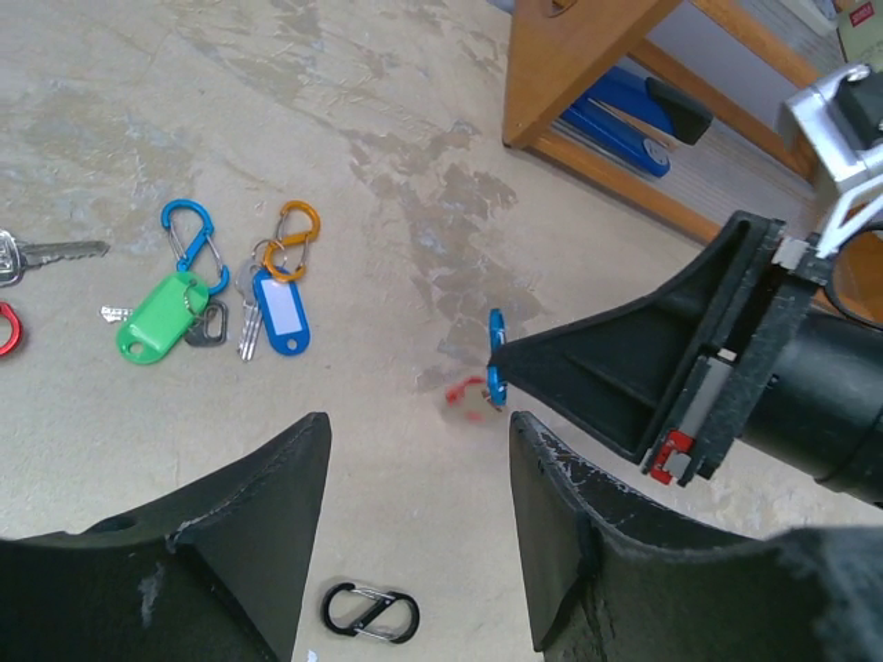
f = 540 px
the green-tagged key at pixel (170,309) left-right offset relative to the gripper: left 12cm
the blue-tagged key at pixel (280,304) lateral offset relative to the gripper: left 8cm
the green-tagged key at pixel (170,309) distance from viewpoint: 25cm
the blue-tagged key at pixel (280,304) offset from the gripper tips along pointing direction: 12cm
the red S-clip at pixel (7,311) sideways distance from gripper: left 17cm
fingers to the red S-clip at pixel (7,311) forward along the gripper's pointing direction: 7cm
